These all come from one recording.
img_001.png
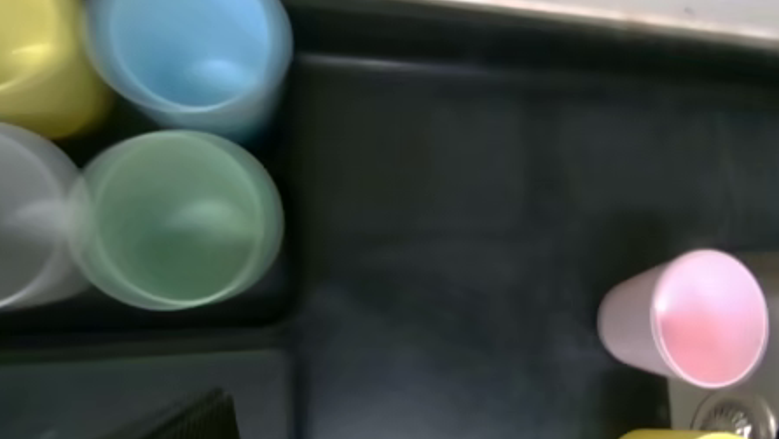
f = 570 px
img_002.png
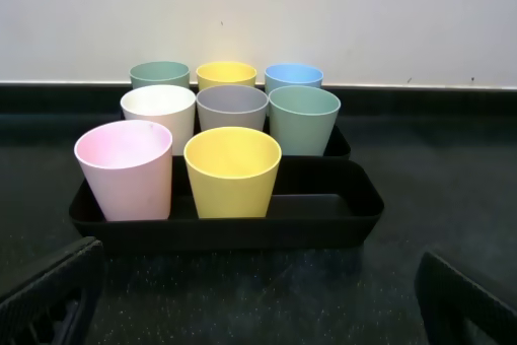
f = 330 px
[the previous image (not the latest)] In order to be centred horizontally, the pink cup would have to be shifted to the left.
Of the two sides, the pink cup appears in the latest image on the left.
